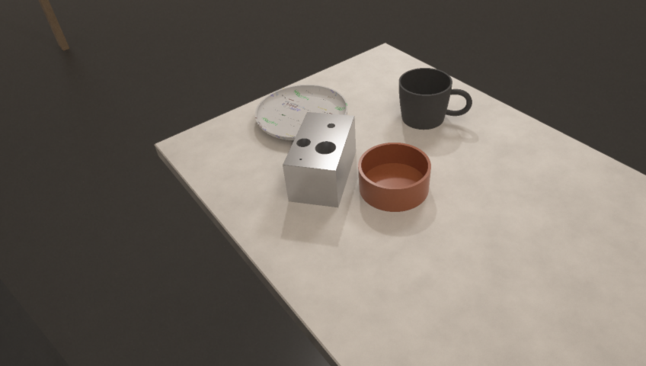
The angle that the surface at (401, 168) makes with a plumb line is 90 degrees.
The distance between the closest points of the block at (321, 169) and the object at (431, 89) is 10.9 cm.
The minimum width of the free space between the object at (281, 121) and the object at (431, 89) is 9.4 cm.
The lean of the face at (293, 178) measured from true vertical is 0 degrees.
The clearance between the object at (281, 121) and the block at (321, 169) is 0.5 cm.
